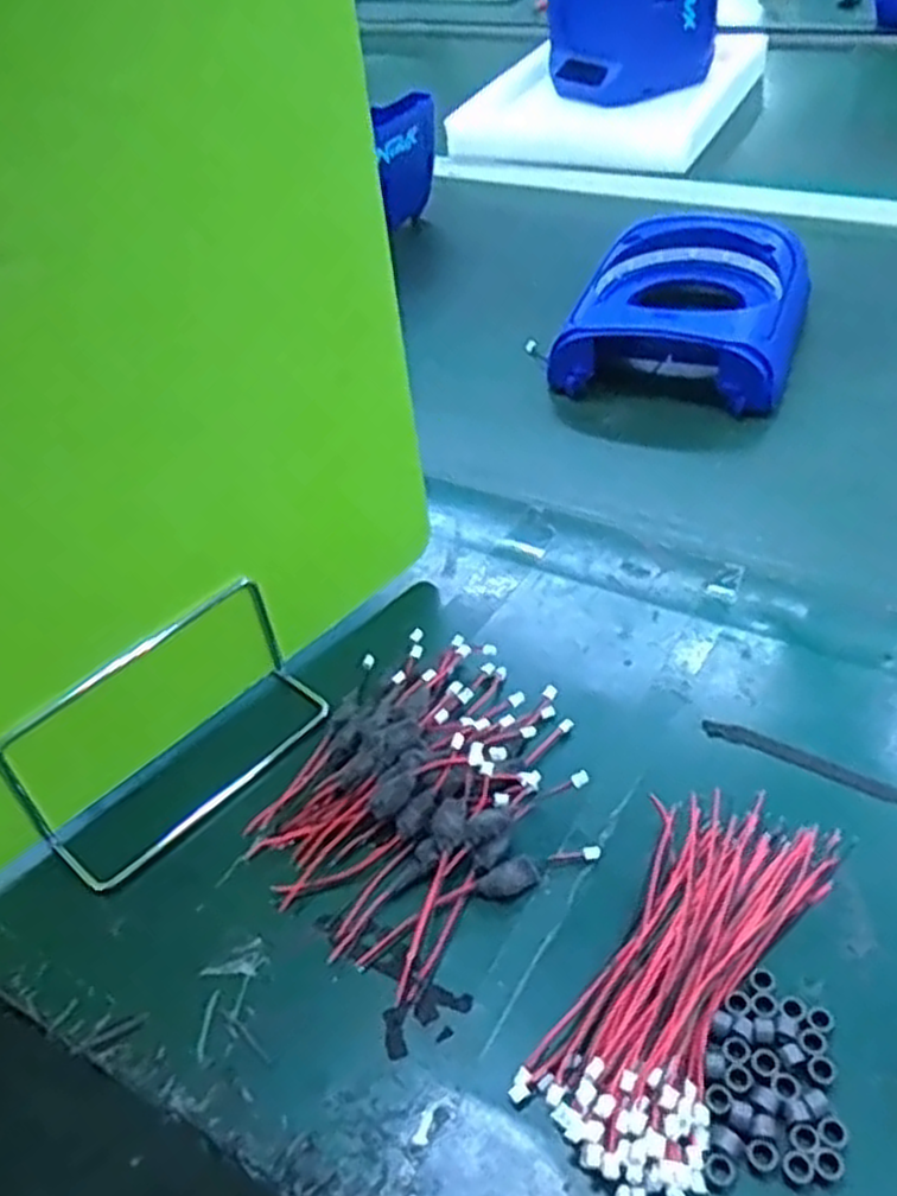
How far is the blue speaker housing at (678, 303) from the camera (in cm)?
77.0
